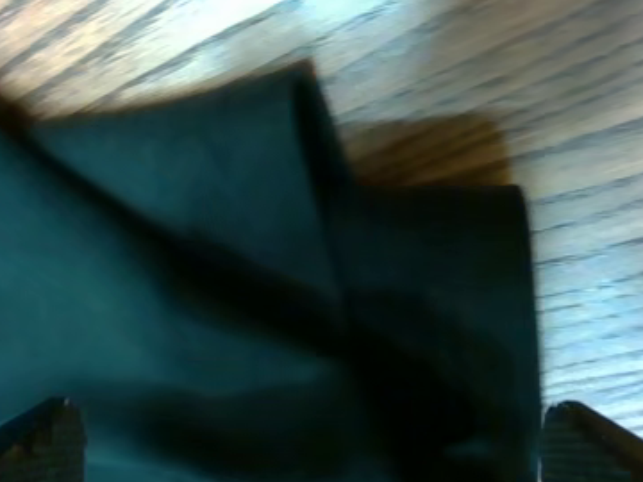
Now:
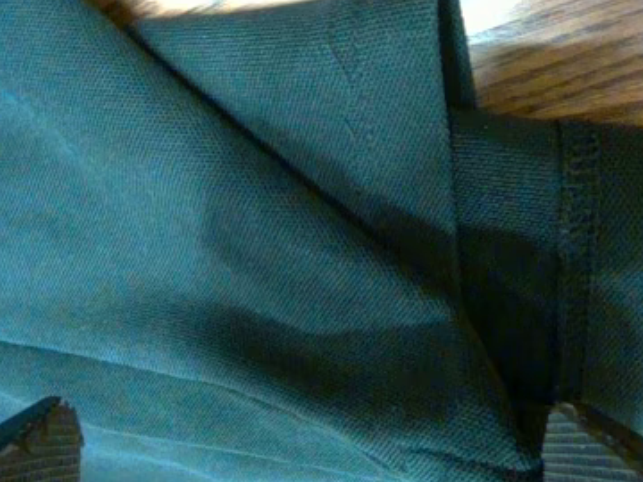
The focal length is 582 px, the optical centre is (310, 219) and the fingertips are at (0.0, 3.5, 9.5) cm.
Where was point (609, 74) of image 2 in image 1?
[463, 141]
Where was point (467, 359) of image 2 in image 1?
[359, 412]
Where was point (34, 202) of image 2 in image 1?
out of view
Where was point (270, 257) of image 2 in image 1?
[175, 336]
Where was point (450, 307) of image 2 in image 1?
[343, 364]
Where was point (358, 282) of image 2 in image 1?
[257, 349]
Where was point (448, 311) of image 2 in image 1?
[341, 367]
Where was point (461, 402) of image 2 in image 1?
[355, 455]
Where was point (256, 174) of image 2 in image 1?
[153, 262]
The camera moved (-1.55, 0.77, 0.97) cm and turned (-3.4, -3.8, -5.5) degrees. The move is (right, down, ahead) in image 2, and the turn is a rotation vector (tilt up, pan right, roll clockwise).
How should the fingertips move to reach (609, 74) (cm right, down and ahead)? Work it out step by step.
Match in image 1: (463, 141)
Lens distortion: small
Corrected for the turn = (463, 141) rotated by (3.4, 3.8, 5.5) degrees = (515, 121)
Shift in x = 515 - 609 = -94 px
Pixels from centre = 515 - 310 = 205 px
Depth = (focal length * move right - pixels from centre * move ahead) / shift = (582 * (-1.55) - 205 * 0.97) / (-94) = (-902.1 - 198.85) / (-94) = -1100.95 / (-94) = 11.7 cm
Right of the camera = (x - centre x) * depth / focal length = (609 - 310) * 11.7 / 582 = 6.0 cm
Down from the camera = (y - centre y) * depth / focal length = (74 - 219) * 11.7 / 582 = -2.9 cm
From the fingertips = (right, down, depth) - fingertips = (6.0, -2.9, 11.7) - (0.0, 3.5, 9.5) = (6.0, -6.4, 2.2) cm
Between the fingers? no
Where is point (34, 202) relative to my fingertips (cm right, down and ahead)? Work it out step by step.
Match in image 1: out of view, so can't triangulate
Depth: about 15.5 cm
Right of the camera = (x - centre x) * depth / focal length = (34 - 310) * 15.5 / 582 = -7.4 cm
Down from the camera = (y - centre y) * depth / focal length = (202 - 219) * 15.5 / 582 = -0.5 cm
From the fingertips = (right, down, depth) - fingertips = (-7.4, -0.5, 15.5) - (0.0, 3.5, 9.5) = (-7.4, -4.0, 6.0) cm
Between the fingers? no
